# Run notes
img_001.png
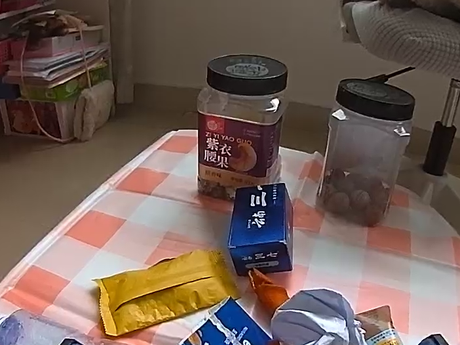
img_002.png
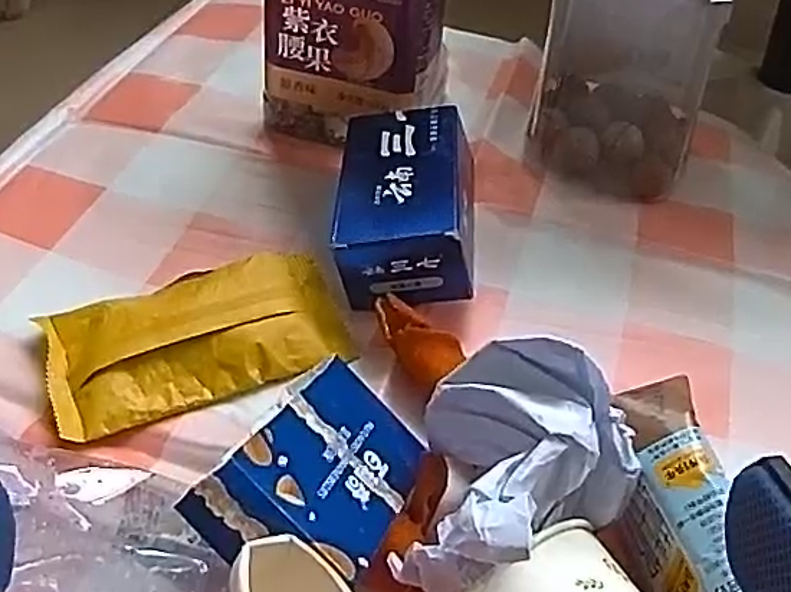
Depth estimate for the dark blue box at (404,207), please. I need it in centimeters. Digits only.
39
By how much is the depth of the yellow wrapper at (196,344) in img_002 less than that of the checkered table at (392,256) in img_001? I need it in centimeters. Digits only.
8
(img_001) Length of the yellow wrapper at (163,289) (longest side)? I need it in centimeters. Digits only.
13
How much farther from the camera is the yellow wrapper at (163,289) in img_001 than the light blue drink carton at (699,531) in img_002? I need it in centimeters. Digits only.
11
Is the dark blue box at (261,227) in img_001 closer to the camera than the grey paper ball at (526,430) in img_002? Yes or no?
no
